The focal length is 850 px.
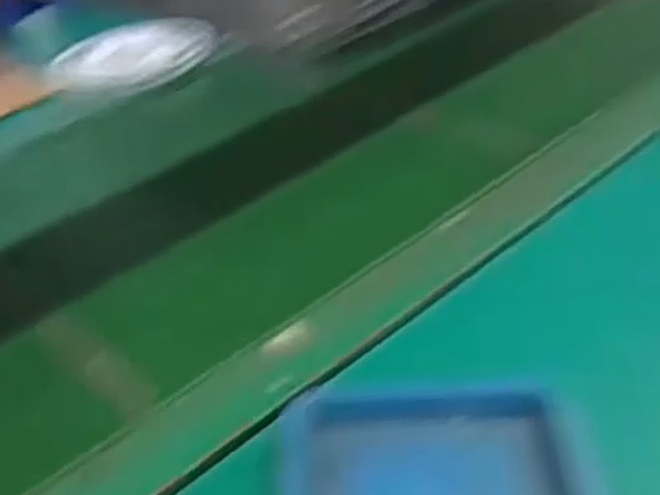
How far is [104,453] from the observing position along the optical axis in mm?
487

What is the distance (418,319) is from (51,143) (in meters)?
0.573

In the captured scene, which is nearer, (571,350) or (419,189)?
(571,350)

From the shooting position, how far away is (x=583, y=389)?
53.0 centimetres

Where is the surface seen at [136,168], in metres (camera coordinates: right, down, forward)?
(-0.234, -0.096, 1.023)

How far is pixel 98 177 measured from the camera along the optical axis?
100.0 cm

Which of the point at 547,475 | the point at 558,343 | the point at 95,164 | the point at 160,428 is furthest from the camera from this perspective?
the point at 95,164

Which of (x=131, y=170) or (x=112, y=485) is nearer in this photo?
(x=112, y=485)

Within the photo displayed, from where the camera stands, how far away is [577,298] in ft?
1.830

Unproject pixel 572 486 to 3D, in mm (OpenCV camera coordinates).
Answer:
(119, 118, 429)

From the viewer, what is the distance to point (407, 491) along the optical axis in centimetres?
42.7

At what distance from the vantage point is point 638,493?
19.86 inches

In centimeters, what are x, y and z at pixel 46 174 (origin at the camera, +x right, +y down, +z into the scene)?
(-32.4, -8.3, 95.6)

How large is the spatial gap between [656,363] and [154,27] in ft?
2.482

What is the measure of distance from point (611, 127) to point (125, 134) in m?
0.547

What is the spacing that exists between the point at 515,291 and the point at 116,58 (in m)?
0.612

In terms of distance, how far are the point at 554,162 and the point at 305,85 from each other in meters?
0.363

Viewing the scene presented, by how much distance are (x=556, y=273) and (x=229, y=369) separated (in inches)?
8.74

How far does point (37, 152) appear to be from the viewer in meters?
0.945

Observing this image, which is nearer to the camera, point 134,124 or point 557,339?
point 557,339

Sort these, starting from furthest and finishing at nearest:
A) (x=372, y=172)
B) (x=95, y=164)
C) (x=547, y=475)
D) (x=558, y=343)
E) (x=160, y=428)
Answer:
(x=95, y=164) → (x=372, y=172) → (x=558, y=343) → (x=160, y=428) → (x=547, y=475)

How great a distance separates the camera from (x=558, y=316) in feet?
1.812

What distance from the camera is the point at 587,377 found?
1.746 ft
